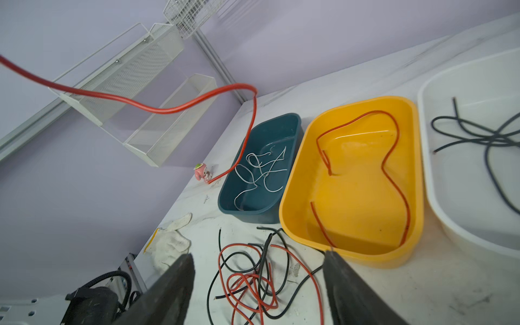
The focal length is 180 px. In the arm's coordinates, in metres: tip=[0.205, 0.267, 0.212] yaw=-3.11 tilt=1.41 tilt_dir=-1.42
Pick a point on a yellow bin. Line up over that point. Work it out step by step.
Yellow bin: at (283, 213)
Spot straight below the gripper: below the picture
Error right in the picture ≈ -0.039 m
Error up in the picture ≈ 0.120 m
Picture right, in the arm's axes = (cos(yaw), sin(yaw)) = (cos(-3.11), sin(-3.11)) = (-1.000, -0.032)
Picture up, in the arm's axes = (-sin(yaw), cos(yaw)) = (0.032, -1.000)
Move = error right · picture right + error up · picture up = -0.039 · (-1.000, -0.032) + 0.120 · (0.032, -1.000) = (0.043, -0.119) m
New position = tip + move = (0.205, 0.267) + (0.043, -0.119) = (0.248, 0.148) m
Length of the move = √(0.043² + (-0.119)²) = 0.127 m
Lined up before moving (within 0.02 m)? 0.127 ≥ 0.02, so no
